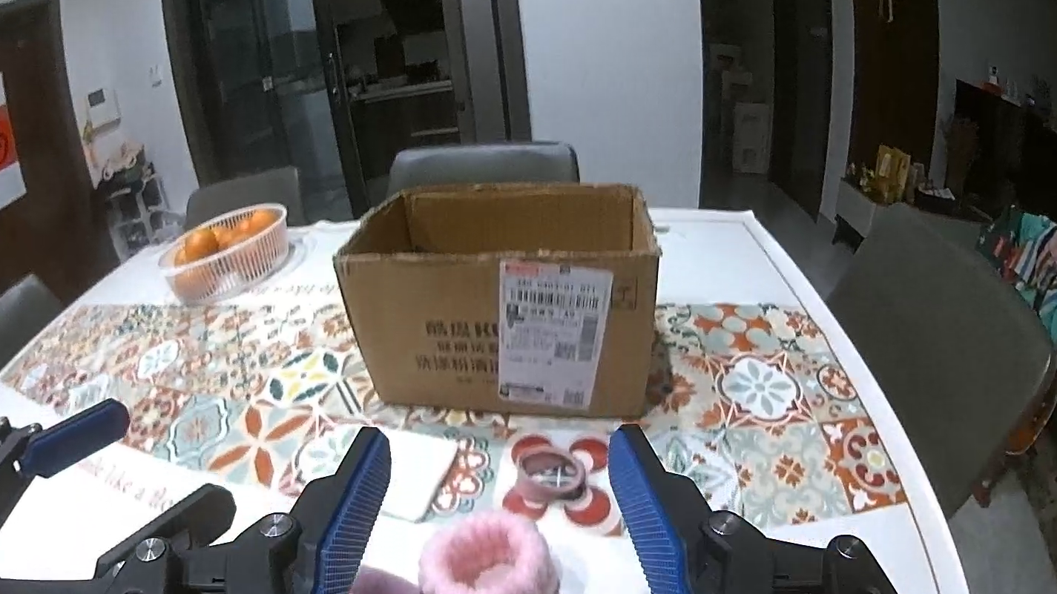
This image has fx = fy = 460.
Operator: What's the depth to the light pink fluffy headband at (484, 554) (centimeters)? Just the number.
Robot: 24.0
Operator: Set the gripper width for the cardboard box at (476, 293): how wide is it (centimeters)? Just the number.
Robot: 22.5
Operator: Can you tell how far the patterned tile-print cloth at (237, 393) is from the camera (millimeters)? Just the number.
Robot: 435
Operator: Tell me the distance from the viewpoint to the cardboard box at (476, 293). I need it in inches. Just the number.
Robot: 12.2
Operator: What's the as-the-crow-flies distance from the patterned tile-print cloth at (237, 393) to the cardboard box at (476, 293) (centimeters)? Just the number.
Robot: 31.2
